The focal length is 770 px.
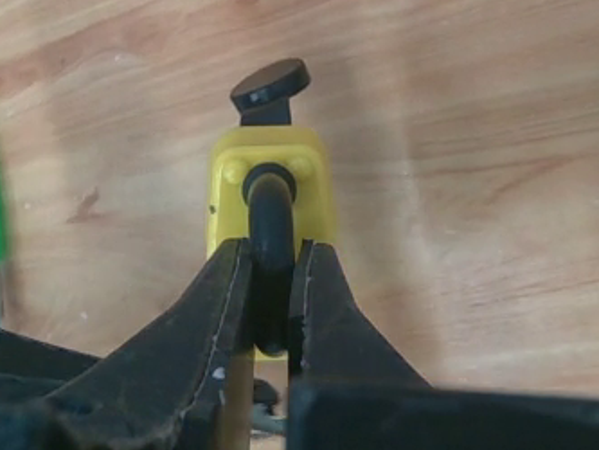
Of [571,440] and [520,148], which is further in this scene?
[520,148]

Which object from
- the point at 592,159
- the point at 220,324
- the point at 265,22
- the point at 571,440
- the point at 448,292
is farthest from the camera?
the point at 265,22

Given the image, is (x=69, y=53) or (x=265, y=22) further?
(x=69, y=53)

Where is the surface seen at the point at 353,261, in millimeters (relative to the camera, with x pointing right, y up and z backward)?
(18, -11, -252)

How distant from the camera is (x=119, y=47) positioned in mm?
292

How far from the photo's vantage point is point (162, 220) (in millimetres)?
292

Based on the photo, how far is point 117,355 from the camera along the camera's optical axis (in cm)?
9.1

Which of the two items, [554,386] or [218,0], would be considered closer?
[554,386]

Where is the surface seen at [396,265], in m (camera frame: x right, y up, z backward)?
(0.030, -0.012, -0.244)

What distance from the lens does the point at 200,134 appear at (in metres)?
0.277

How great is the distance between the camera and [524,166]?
21.8 cm

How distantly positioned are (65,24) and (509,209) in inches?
7.54

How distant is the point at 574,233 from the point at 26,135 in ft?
0.743

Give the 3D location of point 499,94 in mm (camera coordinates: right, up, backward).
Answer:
(57, 38, -219)

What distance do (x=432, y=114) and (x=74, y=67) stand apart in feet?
0.503

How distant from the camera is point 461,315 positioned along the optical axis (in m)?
0.235

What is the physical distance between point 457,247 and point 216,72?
0.342 ft

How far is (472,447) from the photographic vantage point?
33mm

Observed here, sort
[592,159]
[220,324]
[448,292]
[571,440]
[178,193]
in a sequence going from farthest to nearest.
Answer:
[178,193], [448,292], [592,159], [220,324], [571,440]

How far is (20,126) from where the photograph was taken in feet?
1.074

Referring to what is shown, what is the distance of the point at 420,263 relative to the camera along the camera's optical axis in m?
0.240

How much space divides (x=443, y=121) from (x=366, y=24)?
39 millimetres

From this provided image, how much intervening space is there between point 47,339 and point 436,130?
7.81 inches
